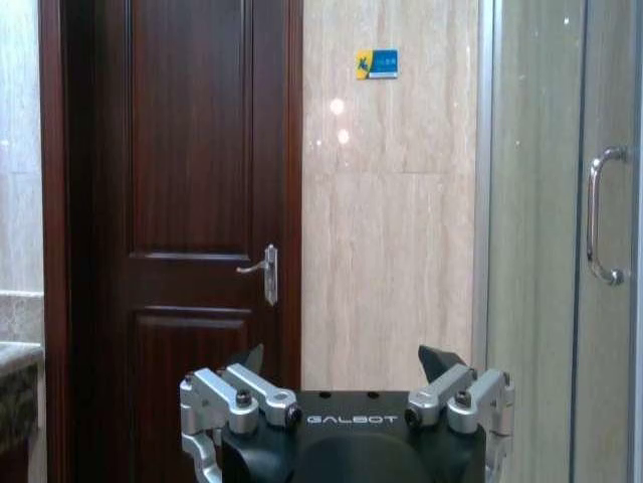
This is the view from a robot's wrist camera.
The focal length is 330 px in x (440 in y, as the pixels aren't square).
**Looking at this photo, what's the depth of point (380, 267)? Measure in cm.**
96.0 centimetres

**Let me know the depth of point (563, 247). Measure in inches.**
24.5 inches

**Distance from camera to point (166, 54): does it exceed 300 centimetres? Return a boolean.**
false

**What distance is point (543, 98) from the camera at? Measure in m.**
0.707 metres

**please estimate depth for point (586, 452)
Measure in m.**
0.554 metres

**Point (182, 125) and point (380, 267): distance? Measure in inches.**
29.2 inches

